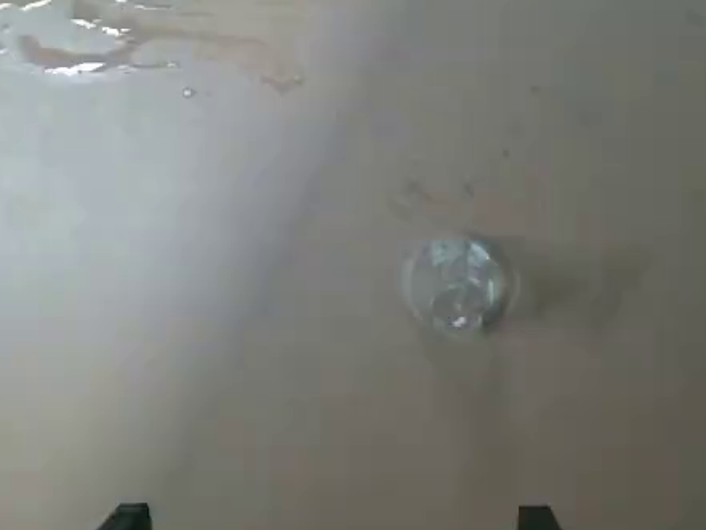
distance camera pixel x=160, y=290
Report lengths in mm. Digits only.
578
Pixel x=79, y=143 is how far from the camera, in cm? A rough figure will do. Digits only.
57
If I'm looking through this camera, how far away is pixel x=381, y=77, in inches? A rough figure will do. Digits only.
21
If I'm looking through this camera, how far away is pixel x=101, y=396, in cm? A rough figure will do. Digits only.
60
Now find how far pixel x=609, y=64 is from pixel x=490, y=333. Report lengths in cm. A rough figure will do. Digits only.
24
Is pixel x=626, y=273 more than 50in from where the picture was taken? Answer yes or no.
No
